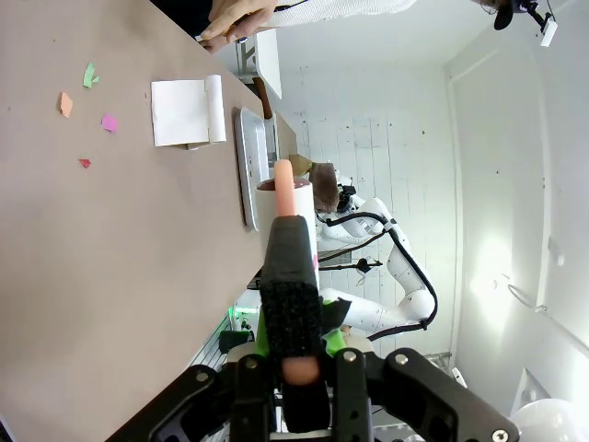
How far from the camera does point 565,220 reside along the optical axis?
1.789 m

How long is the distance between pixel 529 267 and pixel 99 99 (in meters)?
2.963

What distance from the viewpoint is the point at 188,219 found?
0.566 metres

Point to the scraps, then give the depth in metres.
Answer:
(109, 122), 0.342 metres

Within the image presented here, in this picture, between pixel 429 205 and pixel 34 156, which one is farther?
pixel 429 205

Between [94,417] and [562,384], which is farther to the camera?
[562,384]

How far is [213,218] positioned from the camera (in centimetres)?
69.3

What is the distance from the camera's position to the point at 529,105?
81.32 inches

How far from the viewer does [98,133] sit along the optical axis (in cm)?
32.3

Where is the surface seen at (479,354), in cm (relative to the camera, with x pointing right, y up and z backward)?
(209.4, -137.2, -336.9)

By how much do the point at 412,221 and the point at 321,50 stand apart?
249.1 centimetres

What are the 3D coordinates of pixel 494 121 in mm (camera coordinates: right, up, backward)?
(1901, 1149, -2749)

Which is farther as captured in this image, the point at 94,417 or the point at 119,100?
the point at 119,100

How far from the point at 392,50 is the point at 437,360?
4.288 metres

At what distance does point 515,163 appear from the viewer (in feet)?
8.077

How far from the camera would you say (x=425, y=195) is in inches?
164.25

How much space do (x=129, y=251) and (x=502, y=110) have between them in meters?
3.235

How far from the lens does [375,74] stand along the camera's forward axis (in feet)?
13.096
